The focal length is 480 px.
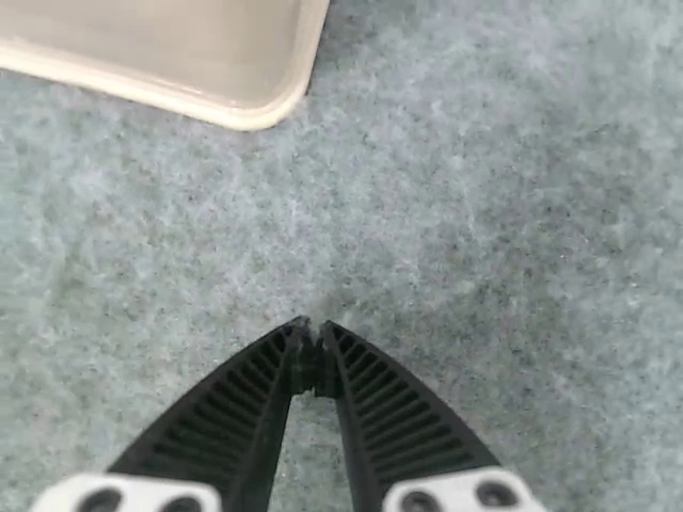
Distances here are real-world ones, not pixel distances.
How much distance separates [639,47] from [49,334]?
0.192 m

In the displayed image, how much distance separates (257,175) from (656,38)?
0.433 ft

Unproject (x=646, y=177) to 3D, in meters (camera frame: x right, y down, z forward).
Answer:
(0.090, -0.024, 0.147)

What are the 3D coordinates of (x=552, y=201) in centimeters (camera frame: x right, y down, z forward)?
(6.0, -1.7, 14.4)

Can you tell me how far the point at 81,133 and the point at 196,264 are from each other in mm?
48

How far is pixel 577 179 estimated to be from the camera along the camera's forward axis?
0.145 metres

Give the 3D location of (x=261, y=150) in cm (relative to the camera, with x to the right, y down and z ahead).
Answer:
(-2.5, -3.0, 13.7)

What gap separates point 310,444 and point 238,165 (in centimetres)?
8.0

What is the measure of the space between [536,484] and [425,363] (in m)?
0.047

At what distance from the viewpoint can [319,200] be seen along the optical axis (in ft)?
0.450

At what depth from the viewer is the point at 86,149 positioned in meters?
0.132

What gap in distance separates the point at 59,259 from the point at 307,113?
0.258 ft

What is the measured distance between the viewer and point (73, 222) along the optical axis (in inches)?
5.14

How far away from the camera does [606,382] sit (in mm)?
141

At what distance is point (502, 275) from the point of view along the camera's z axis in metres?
0.140

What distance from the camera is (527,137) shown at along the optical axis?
144 millimetres

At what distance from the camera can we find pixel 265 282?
0.439ft

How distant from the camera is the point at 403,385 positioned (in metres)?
0.102
